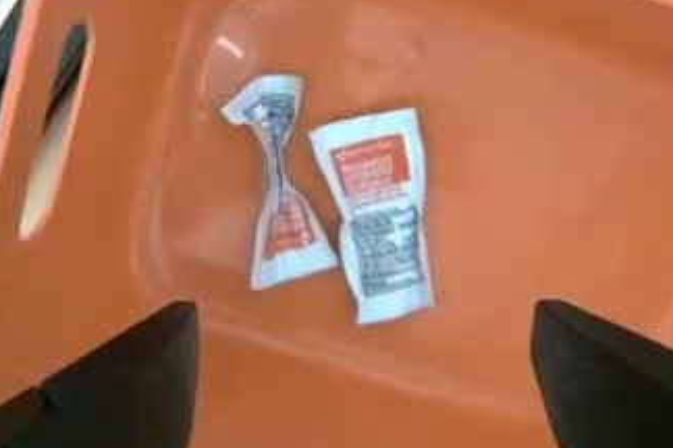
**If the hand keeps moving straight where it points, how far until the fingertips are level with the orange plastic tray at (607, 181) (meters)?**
0.091 m

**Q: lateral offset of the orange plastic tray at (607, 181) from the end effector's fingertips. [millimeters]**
right 79 mm

